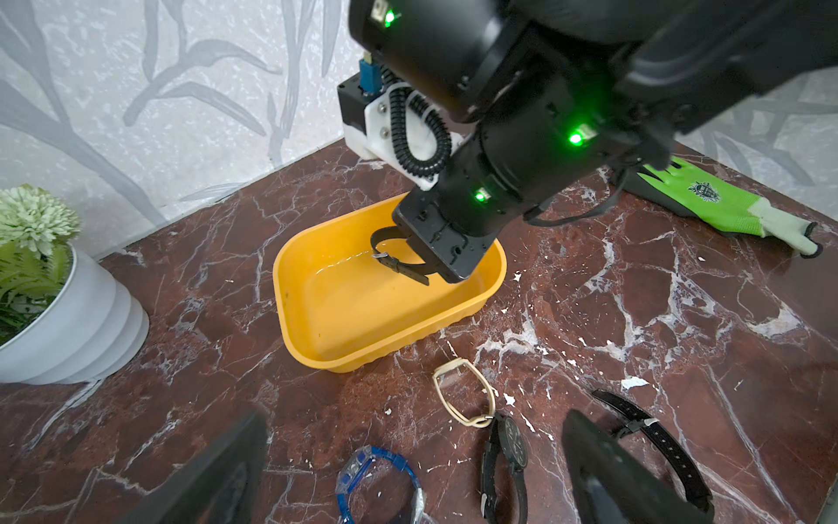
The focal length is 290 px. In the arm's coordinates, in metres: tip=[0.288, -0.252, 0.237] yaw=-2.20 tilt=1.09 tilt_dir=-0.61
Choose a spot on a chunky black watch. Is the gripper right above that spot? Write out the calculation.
Chunky black watch: pixel (504, 441)
Where the gripper would land: (426, 465)
Error right in the picture ≈ 0.069 m
Error up in the picture ≈ 0.016 m
Picture right, in the arm's axes = (cos(yaw), sin(yaw)) = (cos(-2.20), sin(-2.20)) = (-0.589, -0.808)
Picture up, in the arm's axes = (-sin(yaw), cos(yaw)) = (0.808, -0.589)
Move = error right · picture right + error up · picture up = 0.069 · (-0.589, -0.808) + 0.016 · (0.808, -0.589) = (-0.028, -0.065) m
New position = tip + move = (0.288, -0.252) + (-0.028, -0.065) = (0.260, -0.317) m
Length of the move = √((-0.028)² + (-0.065)²) = 0.071 m
Lined up (within 0.02 m)? 0.071 ≥ 0.02, so no
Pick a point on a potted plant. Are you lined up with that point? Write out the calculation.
Potted plant: pixel (74, 322)
Where the gripper would land: (426, 465)
Error right in the picture ≈ -0.326 m
Error up in the picture ≈ 0.101 m
Picture right, in the arm's axes = (cos(yaw), sin(yaw)) = (cos(-2.20), sin(-2.20)) = (-0.589, -0.808)
Picture up, in the arm's axes = (-sin(yaw), cos(yaw)) = (0.808, -0.589)
Move = error right · picture right + error up · picture up = -0.326 · (-0.589, -0.808) + 0.101 · (0.808, -0.589) = (0.274, 0.204) m
New position = tip + move = (0.288, -0.252) + (0.274, 0.204) = (0.562, -0.048) m
Length of the move = √(0.274² + 0.204²) = 0.342 m
Lined up (within 0.02 m)? 0.342 ≥ 0.02, so no
